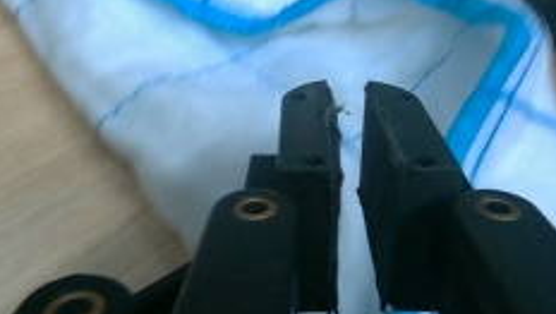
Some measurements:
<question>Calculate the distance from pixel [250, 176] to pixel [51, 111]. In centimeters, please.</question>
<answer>7.9 cm</answer>
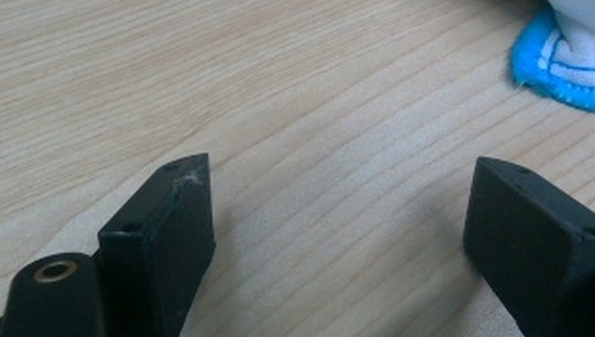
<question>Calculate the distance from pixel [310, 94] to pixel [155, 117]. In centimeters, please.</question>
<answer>4.7 cm</answer>
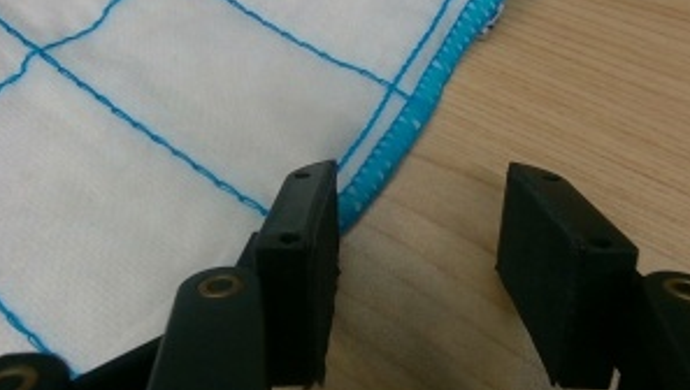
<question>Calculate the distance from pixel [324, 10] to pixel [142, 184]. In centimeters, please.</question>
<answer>6.9 cm</answer>
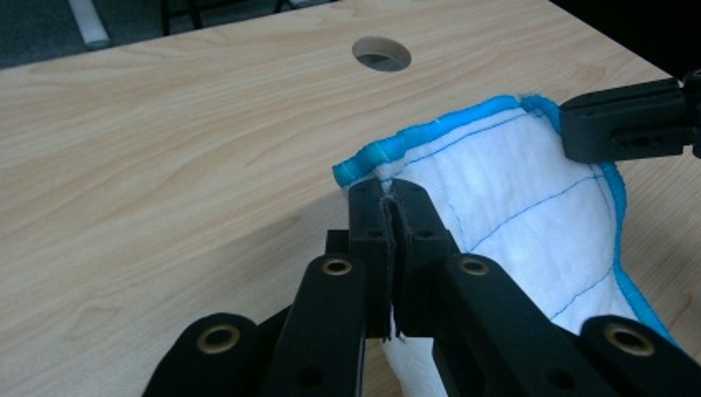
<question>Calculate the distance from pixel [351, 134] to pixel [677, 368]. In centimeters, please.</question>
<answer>20.4 cm</answer>
